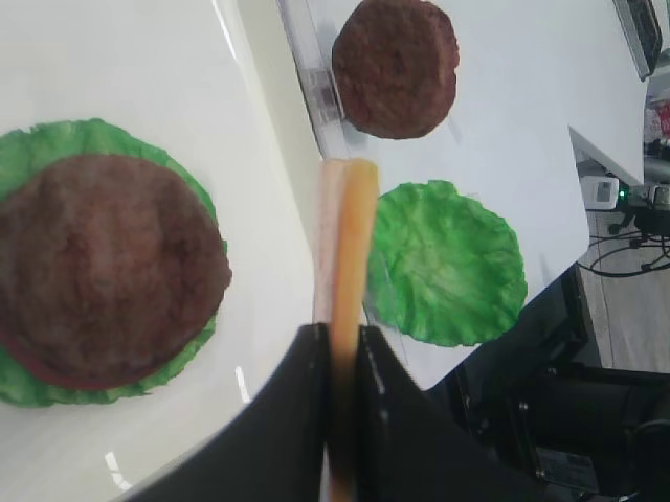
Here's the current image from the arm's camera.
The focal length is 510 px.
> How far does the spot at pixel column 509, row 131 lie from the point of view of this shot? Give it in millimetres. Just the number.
517
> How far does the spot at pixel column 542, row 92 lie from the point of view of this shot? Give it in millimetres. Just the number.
576
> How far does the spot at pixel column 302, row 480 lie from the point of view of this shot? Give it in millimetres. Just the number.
64
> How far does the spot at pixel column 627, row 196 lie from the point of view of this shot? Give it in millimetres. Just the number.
1150
